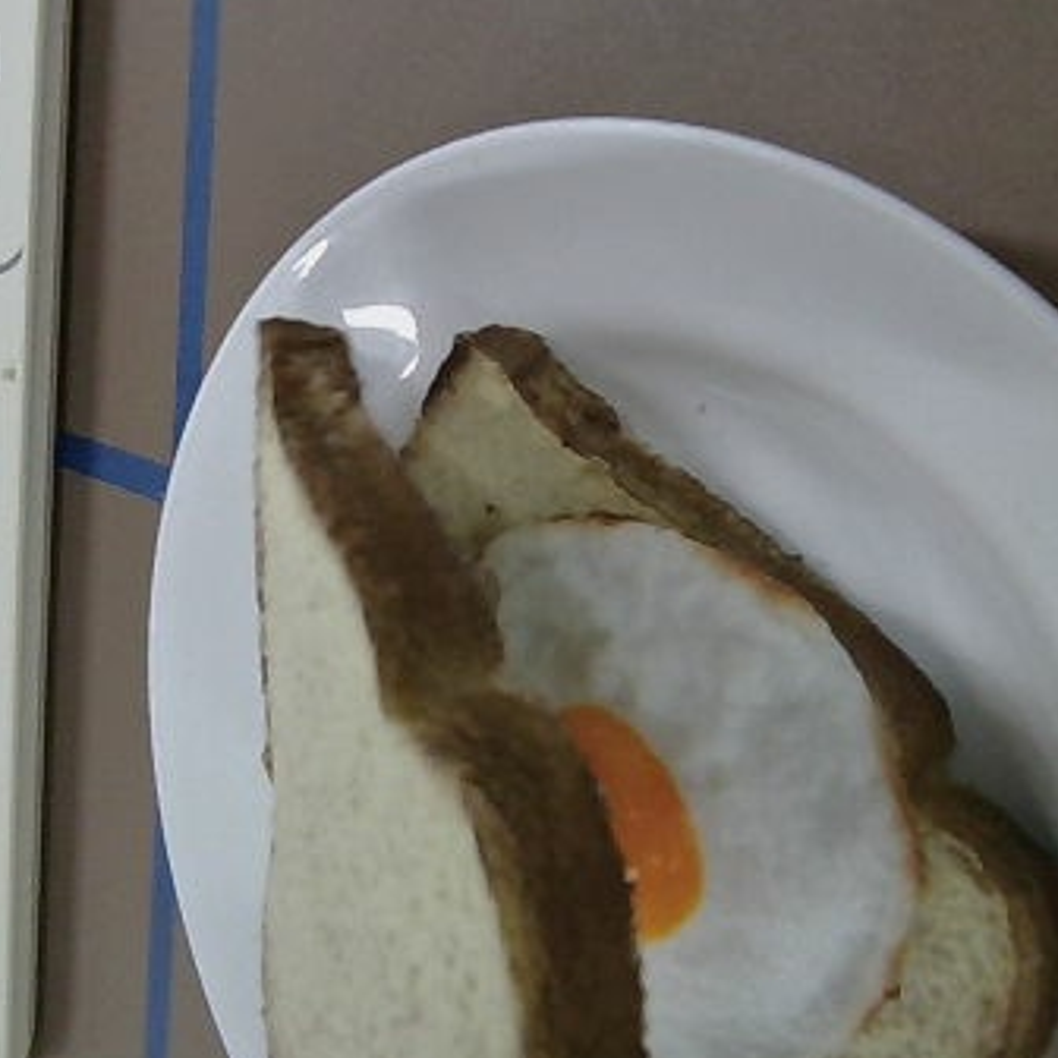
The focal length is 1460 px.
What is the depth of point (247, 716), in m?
0.298
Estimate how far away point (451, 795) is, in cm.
13.1
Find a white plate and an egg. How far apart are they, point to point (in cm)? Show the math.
White plate: pixel (795, 332), depth: about 20.2 cm
Egg: pixel (719, 710), depth: about 20.9 cm
Gap across the image: about 5.5 cm
Depth gap = 20.9 - 20.2 = 0.7 cm
Total distance = sqrt(gap across the image^2 + depth gap^2) = sqrt(5.5^2 + 0.7^2) = 5.5 cm
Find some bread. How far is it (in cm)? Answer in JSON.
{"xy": [445, 943], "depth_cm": 13.2}
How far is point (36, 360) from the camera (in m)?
0.380
